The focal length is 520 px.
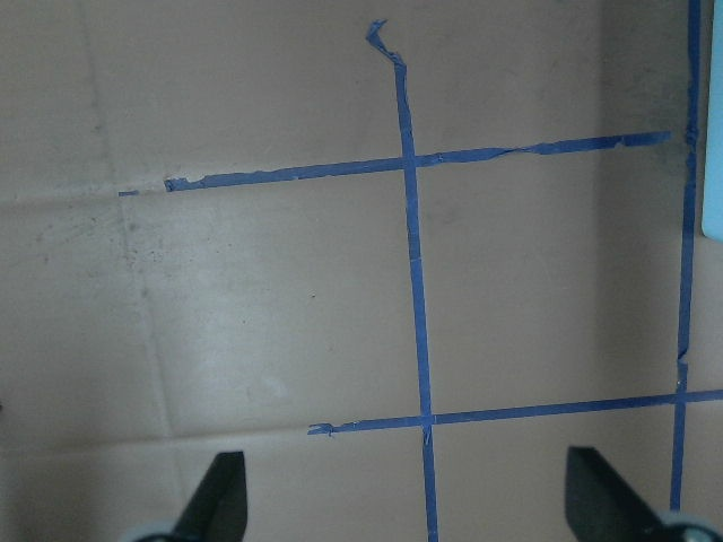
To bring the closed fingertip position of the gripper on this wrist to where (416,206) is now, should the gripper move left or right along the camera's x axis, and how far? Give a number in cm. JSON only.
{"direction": "right", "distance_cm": 3.0}

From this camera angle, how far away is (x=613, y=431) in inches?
19.40

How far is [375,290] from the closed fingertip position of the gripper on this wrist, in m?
0.305

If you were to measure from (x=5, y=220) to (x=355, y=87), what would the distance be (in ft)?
1.059

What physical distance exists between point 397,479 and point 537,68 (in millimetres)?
390

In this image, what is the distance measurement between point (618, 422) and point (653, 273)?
0.477 feet

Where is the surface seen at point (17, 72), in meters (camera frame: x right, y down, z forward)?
(-0.286, -0.159, 0.423)

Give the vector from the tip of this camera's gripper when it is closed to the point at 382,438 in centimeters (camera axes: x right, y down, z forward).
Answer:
(0.2, 10.2, 33.5)

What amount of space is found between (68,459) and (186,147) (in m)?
0.323

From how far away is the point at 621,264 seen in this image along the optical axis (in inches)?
17.99

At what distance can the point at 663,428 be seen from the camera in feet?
1.614

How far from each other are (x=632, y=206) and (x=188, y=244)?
1.258ft

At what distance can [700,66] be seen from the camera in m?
0.420

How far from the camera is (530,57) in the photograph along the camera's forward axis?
1.375ft

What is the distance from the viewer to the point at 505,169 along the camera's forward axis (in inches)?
17.28

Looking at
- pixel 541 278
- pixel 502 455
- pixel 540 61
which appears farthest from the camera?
pixel 502 455

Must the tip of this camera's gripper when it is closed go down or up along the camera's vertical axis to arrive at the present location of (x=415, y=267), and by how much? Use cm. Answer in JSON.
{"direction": "up", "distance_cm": 6.0}

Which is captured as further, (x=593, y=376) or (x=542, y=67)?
(x=593, y=376)

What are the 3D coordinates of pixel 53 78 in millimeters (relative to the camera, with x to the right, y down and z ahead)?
(-257, -154, 424)

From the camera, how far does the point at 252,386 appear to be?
0.483m

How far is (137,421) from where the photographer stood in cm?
49.1

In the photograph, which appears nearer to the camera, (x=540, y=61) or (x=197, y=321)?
(x=540, y=61)

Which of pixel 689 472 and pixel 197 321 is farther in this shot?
pixel 689 472

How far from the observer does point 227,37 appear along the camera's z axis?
0.416 m

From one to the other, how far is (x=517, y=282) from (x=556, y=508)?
0.772 ft

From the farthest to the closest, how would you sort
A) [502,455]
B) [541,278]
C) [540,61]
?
1. [502,455]
2. [541,278]
3. [540,61]

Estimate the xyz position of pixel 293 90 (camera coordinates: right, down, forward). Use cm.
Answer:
(-6.1, -14.4, 42.5)
